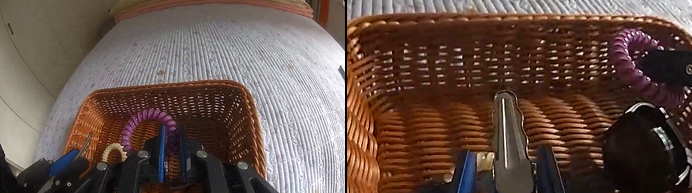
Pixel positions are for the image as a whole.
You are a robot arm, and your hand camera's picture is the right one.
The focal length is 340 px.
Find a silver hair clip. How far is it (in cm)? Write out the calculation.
Pixel: (508, 146)
Opposite edges: (494, 154), (527, 150)
Apparent size = √((527 - 494)² + (154 - 150)²) = 33 px
Physical size ≈ 1.3 cm
Distance from the camera = focal length × physical size / apparent size = 340 × 1.3 / 33 = 13.4 cm
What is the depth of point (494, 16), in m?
0.228
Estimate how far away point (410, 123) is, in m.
0.212
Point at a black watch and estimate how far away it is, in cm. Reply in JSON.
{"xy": [646, 157], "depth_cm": 17.6}
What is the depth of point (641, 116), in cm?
18.6
